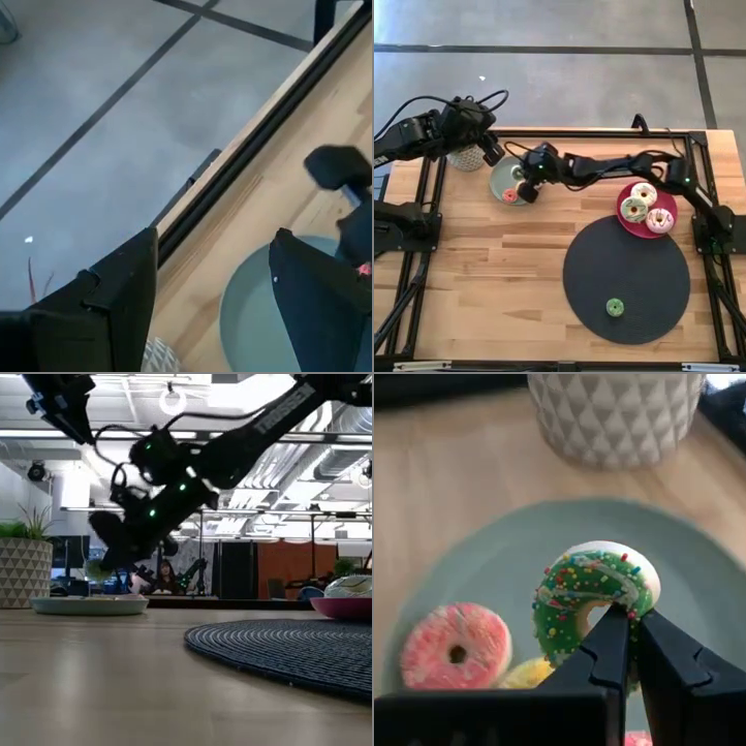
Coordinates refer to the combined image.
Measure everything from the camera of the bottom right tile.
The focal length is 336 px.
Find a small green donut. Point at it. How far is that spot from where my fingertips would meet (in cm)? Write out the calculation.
Where the fingertips would meet: pixel (631, 617), depth ≈ 10.9 cm
Small green donut: pixel (595, 602), depth ≈ 10.3 cm
Ahead = object depth - fingertip depth = 10.3 - 10.9 = -0.6 cm
Right of the fingertips ≈ -1.1 cm
Down from the fingertips ≈ -0.6 cm
Distance = sqrt(ahead^2 + right^2 + down^2) = sqrt((-0.6)^2 + (-1.1)^2 + (-0.6)^2) = 1.4 cm
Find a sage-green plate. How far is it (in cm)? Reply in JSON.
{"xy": [719, 590], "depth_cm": 18.4}
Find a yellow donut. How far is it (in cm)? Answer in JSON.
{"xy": [522, 675], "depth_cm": 14.2}
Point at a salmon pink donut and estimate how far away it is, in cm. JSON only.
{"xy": [457, 645], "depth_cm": 15.1}
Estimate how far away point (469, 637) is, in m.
0.152
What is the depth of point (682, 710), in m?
0.060
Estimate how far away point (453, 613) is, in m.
0.156
